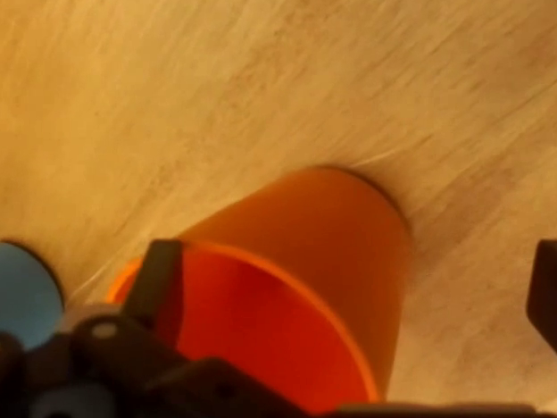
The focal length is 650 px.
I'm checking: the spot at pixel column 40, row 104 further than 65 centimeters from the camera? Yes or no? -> no
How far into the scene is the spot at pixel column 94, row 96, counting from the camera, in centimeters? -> 25.0
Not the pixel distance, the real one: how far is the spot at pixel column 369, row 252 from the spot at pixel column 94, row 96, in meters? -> 0.131
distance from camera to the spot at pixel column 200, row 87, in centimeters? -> 22.9
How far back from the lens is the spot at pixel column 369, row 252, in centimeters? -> 18.0
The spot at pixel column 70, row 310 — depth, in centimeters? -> 30.9
